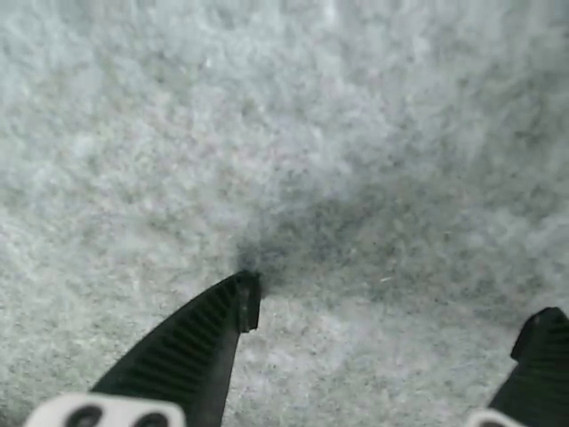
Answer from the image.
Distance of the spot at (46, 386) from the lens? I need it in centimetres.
14.7 cm
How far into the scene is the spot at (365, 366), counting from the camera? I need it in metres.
0.129 m
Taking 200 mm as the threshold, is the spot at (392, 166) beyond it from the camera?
No
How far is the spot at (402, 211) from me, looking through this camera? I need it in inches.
3.8 in
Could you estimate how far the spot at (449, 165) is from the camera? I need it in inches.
3.5 in
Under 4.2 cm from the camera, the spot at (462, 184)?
No
